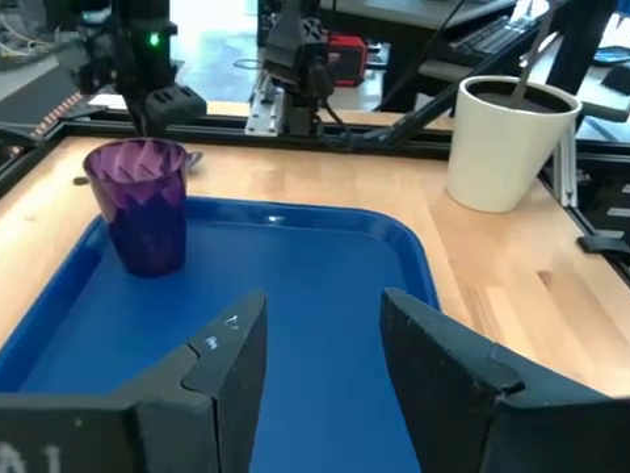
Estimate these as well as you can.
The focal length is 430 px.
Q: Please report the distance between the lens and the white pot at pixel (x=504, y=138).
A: 48.7 centimetres
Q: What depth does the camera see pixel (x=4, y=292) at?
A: 37.0 centimetres
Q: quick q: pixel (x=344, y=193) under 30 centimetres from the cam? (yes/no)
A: No
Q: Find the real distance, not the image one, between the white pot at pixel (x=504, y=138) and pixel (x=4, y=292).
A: 53.5 centimetres
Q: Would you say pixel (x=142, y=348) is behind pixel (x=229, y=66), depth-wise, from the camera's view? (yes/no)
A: No
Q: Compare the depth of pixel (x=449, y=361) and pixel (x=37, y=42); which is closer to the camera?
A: Pixel (x=449, y=361)
